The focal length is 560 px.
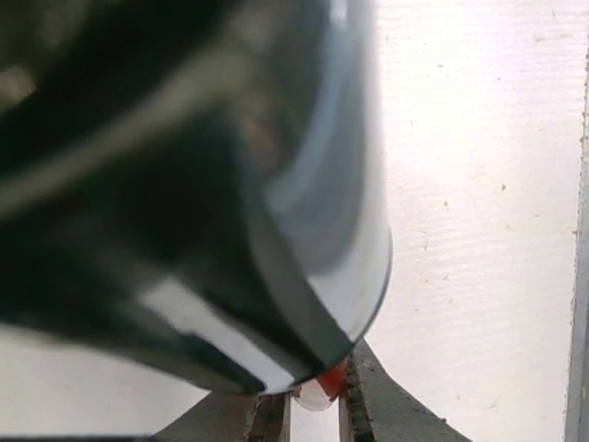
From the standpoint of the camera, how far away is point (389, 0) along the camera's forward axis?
9.42 inches

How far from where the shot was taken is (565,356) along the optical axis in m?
0.29

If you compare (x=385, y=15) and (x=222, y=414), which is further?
(x=385, y=15)

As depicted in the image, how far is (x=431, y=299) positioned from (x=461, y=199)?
0.165ft

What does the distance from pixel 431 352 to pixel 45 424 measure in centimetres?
18.8

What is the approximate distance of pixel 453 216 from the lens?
0.26 meters

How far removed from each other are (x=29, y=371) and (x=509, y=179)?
237 mm

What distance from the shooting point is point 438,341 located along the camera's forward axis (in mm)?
275

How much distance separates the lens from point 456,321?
27.4 centimetres

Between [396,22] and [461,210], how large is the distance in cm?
8.8

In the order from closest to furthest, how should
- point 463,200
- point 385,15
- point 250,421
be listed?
point 250,421, point 385,15, point 463,200

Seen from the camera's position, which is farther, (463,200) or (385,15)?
(463,200)

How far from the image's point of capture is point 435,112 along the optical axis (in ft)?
0.82

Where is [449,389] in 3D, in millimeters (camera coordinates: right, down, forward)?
(80, 87, 281)

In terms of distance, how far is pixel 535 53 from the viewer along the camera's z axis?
0.25 m

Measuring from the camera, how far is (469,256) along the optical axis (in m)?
0.27

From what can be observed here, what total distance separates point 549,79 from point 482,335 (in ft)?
0.41

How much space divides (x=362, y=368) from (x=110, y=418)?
7.50 inches

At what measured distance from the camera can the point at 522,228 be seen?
0.27 m

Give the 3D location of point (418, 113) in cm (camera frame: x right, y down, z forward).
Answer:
(5.5, -4.7, 25.0)

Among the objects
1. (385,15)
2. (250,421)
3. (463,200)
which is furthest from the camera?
(463,200)

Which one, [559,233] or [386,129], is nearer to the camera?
[386,129]

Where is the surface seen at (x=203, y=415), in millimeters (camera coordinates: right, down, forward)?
(-14, 30, 86)
